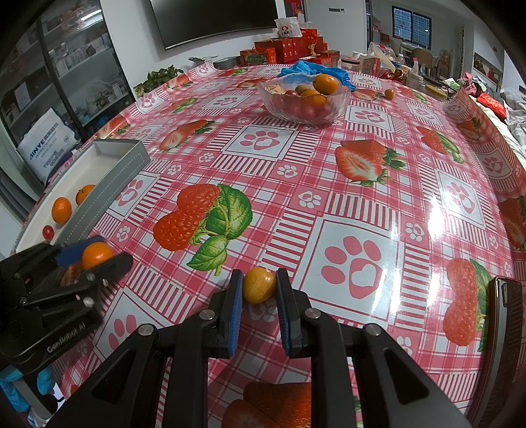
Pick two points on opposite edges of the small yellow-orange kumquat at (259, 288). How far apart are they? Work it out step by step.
True size ≈ 2.2 cm
Edge pixels: (258, 304), (261, 266)
Apparent size = sqrt((261 - 258)^2 + (304 - 266)^2) = 38 px
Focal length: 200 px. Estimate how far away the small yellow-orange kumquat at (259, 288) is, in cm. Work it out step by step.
Depth = focal length * true size / apparent size = 200 * 2.2 / 38 = 11.6 cm
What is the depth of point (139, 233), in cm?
16.9
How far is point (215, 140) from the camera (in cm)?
24.1
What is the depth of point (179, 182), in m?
0.20
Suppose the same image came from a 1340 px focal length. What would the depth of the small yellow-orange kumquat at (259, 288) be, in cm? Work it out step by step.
Depth = focal length * true size / apparent size = 1340 * 2.2 / 38 = 77.6 cm
